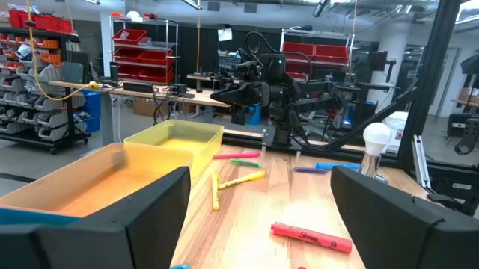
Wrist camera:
forward gripper travel left to the red marker located at (340, 243): 18.9 cm.
Wrist image vertical direction from the tool axis for the red marker located at (340, 243): Down.
the red marker located at (340, 243) horizontal offset from tool tip: Right by 13.7 cm.
